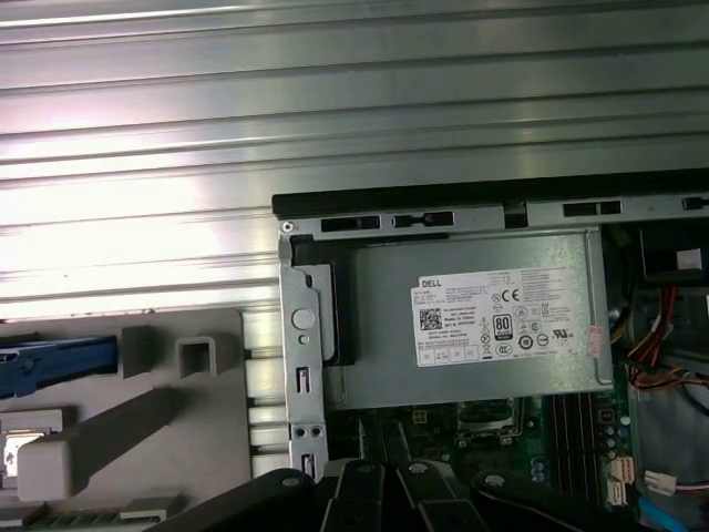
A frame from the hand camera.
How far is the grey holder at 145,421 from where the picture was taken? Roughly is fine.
32 cm.

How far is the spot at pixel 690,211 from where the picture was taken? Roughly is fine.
20 cm.

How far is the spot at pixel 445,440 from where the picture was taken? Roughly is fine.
34 cm.

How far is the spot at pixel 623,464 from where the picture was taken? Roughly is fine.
33 cm.

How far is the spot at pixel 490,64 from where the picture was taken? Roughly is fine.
38 cm.

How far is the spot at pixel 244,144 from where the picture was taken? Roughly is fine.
37 cm.

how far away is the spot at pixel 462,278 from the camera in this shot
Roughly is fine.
21 cm.

